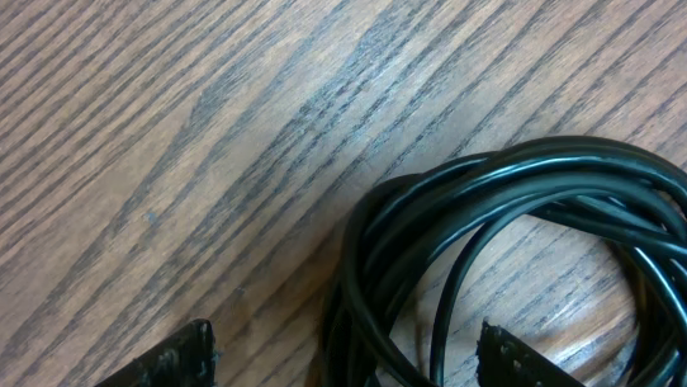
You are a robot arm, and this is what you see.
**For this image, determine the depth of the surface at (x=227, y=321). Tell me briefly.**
About 12.6 cm.

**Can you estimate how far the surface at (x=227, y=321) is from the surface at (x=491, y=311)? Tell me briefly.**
My estimate is 7.9 cm.

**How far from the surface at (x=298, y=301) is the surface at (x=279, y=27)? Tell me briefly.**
8.2 cm

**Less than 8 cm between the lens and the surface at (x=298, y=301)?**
nope

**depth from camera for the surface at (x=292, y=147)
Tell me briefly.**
Roughly 12.4 cm from the viewpoint.

